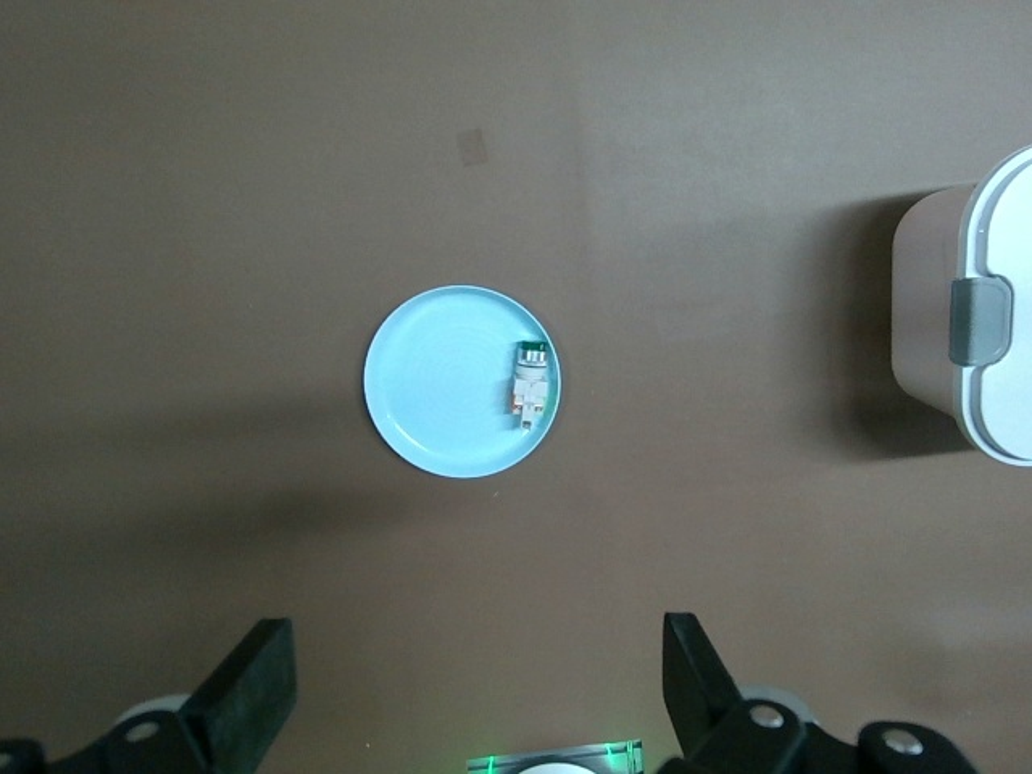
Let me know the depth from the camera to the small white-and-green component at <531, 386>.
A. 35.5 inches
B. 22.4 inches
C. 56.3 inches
B. 22.4 inches
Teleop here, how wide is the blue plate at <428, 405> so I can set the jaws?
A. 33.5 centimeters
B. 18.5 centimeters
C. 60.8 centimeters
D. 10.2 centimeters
B. 18.5 centimeters
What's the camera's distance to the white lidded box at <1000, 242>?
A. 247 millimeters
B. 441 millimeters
B. 441 millimeters
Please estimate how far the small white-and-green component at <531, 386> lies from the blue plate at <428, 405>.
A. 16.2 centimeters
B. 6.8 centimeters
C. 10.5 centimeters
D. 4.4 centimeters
C. 10.5 centimeters
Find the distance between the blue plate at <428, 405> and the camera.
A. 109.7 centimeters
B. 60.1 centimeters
B. 60.1 centimeters
